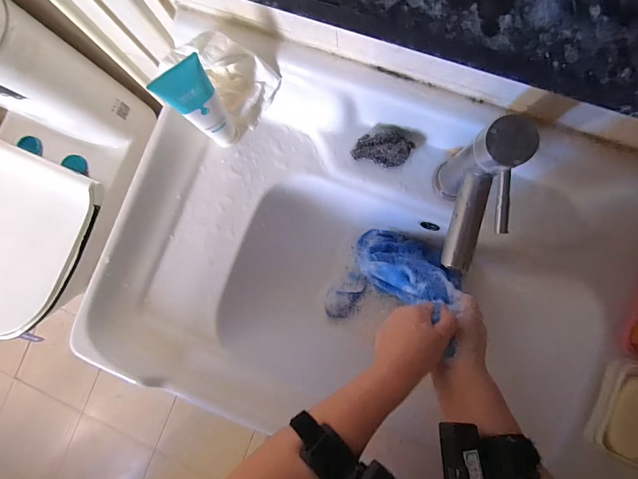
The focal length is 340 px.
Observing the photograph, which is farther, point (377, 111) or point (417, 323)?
point (377, 111)

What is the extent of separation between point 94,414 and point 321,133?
1372 mm

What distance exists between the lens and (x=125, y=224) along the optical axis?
46.4cm

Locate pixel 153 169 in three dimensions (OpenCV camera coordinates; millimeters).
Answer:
(-229, -98, 473)

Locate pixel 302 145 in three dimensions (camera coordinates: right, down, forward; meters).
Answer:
(-0.024, -0.135, 0.491)

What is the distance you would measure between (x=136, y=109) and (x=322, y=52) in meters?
0.614

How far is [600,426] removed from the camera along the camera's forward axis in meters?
0.415

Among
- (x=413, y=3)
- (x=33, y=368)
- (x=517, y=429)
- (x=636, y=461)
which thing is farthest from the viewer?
(x=33, y=368)

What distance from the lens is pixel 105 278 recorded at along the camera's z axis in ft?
1.499

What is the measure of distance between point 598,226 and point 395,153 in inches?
10.68

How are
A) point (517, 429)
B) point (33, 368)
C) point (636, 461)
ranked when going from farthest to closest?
point (33, 368) > point (636, 461) > point (517, 429)

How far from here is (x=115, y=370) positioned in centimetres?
45.1

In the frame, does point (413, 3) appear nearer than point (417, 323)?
Yes

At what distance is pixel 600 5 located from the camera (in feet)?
0.537

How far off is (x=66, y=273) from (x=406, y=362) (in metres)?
0.850

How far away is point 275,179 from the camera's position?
495mm

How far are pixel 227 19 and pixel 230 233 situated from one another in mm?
272

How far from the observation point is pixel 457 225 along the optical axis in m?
0.352

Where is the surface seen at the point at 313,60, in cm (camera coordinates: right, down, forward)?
(-0.6, -21.7, 41.2)

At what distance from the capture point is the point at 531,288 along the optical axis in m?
0.504

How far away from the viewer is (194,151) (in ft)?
1.638

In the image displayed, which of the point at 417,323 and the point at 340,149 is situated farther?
the point at 340,149

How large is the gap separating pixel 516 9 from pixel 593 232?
0.383 m
